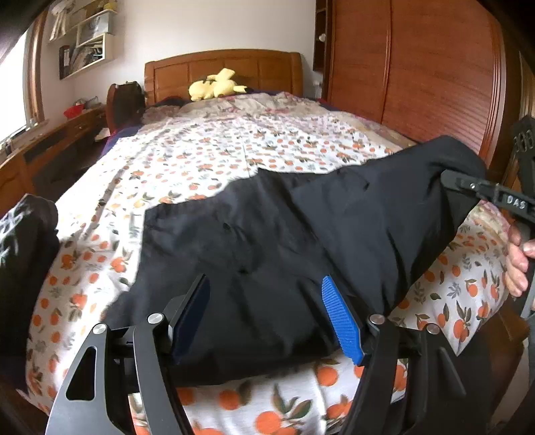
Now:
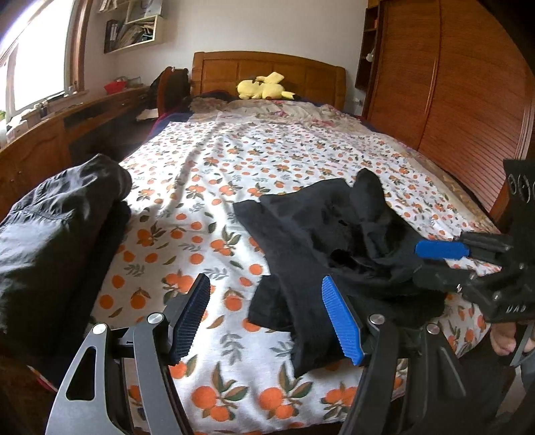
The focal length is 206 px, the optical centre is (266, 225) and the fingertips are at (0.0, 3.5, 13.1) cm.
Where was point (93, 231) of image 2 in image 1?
[22, 264]
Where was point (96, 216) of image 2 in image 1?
[24, 250]
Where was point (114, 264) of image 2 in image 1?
[44, 288]
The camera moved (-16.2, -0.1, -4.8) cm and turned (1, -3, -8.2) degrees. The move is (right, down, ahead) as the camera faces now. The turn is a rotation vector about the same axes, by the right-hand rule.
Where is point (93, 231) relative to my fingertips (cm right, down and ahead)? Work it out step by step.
In image 1: (22, 264)
Lens distortion: too large to triangulate
Depth ≈ 21.5 cm
Right of the camera ≈ -24.6 cm
Down from the camera ≈ 0.9 cm
From the fingertips = (right, down, depth) − fingertips = (-24.6, 0.9, 21.5) − (0.0, 3.5, 13.1) = (-24.6, -2.6, 8.4) cm
Is that point where the fingertips would close? no
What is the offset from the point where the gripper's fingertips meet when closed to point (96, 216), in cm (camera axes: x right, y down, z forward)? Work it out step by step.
In image 1: (24, 250)
Lens distortion: too large to triangulate
Depth ≈ 22.3 cm
Right of the camera ≈ -24.6 cm
Down from the camera ≈ -1.3 cm
From the fingertips = (right, down, depth) − fingertips = (-24.6, -1.3, 22.3) − (0.0, 3.5, 13.1) = (-24.6, -4.8, 9.2) cm
Is that point where the fingertips would close? no
